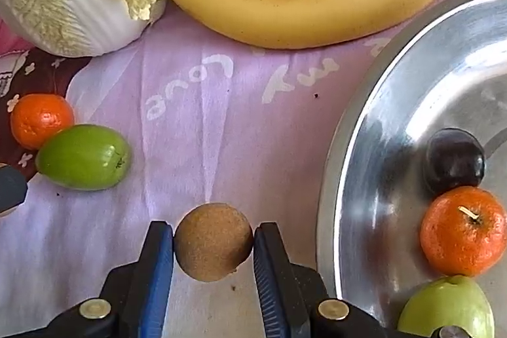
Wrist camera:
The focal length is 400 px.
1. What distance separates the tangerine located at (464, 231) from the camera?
Approx. 12.5 cm.
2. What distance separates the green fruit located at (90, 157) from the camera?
Approx. 20.2 cm.
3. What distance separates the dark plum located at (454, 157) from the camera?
Approx. 14.4 cm.
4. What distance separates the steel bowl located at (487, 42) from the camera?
Approx. 16.7 cm.
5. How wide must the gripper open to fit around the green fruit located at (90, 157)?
Approx. 3.5 cm.
